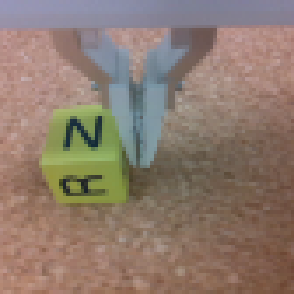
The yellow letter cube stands 0.02 metres high.
